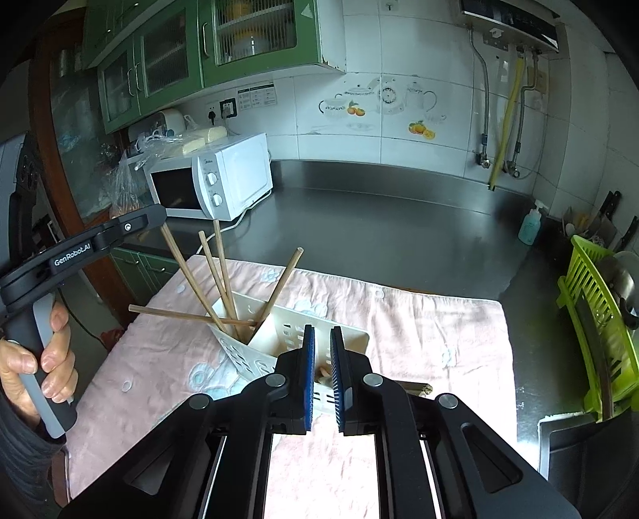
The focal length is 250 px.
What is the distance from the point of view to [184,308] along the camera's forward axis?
1.590 ft

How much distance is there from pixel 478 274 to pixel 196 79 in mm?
982

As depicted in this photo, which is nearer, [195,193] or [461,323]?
[461,323]

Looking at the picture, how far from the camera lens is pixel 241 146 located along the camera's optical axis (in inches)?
28.09

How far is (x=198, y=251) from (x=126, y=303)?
0.95 m

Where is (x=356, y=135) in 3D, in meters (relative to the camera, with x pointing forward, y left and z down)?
(0.812, -0.140, -0.509)

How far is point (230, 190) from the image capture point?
0.73 meters

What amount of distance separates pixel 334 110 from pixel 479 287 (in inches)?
30.10

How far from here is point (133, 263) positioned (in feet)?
2.81

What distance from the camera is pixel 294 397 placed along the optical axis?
74 mm

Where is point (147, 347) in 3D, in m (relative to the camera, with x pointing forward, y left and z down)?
(0.398, 0.350, 0.156)

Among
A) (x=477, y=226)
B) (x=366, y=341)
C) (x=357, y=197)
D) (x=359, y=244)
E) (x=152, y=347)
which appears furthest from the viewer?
(x=357, y=197)

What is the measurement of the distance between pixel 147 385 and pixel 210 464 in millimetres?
430

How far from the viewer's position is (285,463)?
0.842 ft

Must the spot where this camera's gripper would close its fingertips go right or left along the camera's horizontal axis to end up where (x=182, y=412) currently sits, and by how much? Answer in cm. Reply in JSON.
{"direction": "left", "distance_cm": 4.2}

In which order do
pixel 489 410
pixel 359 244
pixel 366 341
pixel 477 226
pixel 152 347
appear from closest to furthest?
pixel 366 341 → pixel 489 410 → pixel 152 347 → pixel 359 244 → pixel 477 226

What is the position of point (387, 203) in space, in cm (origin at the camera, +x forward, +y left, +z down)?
(85.3, -25.3, -25.2)

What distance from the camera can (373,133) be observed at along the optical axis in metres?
0.79

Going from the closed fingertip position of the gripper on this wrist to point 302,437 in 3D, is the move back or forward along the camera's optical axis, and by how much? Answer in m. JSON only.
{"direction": "forward", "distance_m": 0.159}

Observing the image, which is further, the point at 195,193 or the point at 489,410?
the point at 195,193

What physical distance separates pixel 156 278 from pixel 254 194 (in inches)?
20.90

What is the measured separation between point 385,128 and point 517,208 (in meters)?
0.62

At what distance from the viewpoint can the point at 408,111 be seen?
69.0 centimetres

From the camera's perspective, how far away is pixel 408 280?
53.2cm

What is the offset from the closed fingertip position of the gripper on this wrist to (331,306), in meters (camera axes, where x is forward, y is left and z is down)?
(0.347, -0.025, 0.030)

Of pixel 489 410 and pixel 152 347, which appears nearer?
pixel 489 410

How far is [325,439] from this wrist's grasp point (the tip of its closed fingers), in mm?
249
